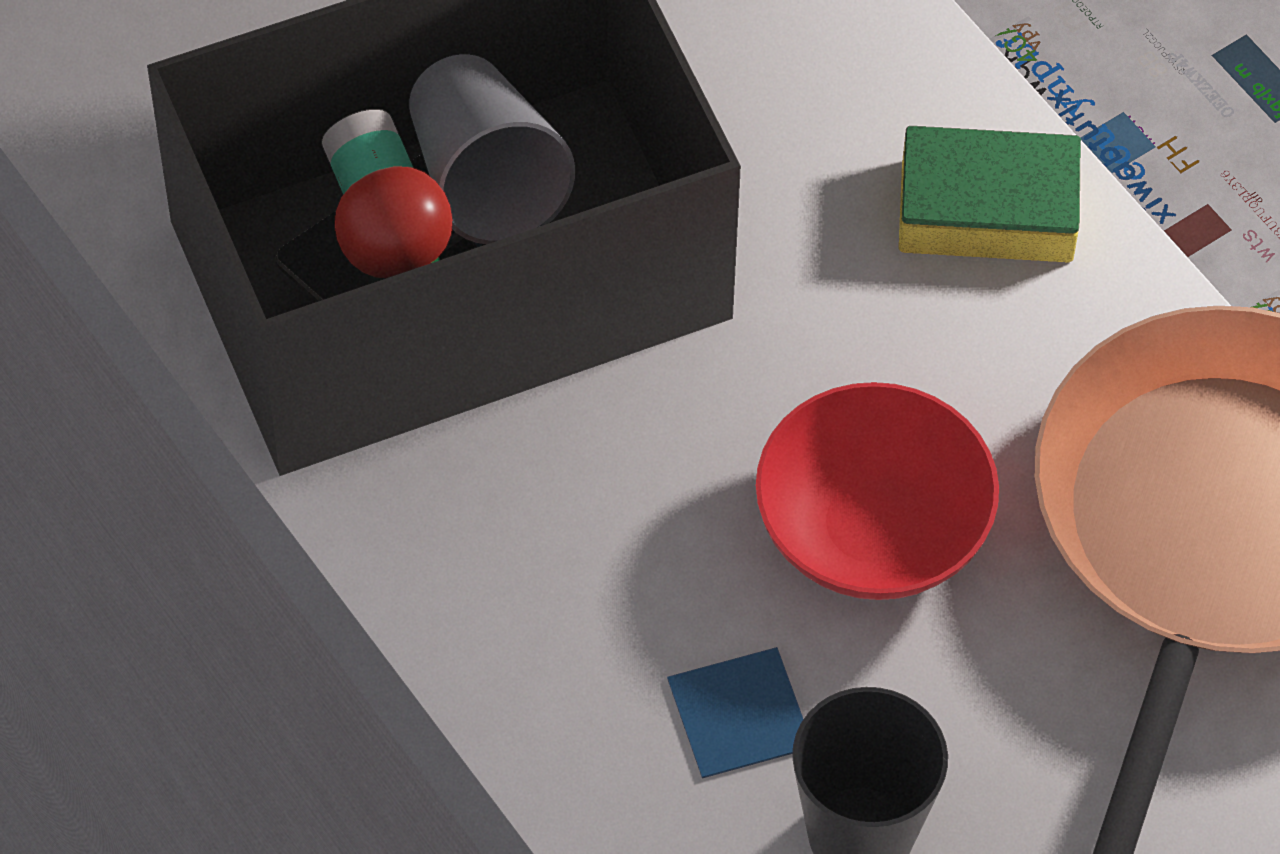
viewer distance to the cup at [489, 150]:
2.68 meters
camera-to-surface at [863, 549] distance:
2.62 meters
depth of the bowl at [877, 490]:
2.64 meters
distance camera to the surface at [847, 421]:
2.64 meters
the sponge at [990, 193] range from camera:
2.70 meters
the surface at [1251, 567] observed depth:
2.61 meters
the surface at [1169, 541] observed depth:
2.62 meters
